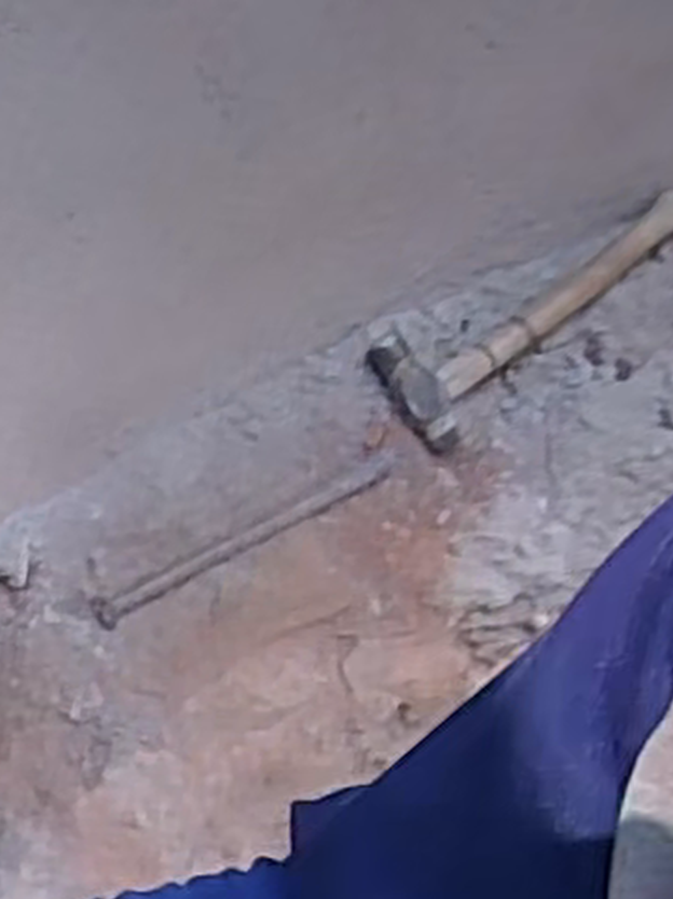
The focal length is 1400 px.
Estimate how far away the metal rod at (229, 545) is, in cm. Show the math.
Endpoints: (95, 617), (390, 469)
Physical size ~ 24.2 cm
Size in the image = sqrt((390 - 95)**2 + (617 - 469)**2) = 330 px
Depth = focal length * physical size / size in the image = 1400 * 24.2 / 330 = 102.7 cm
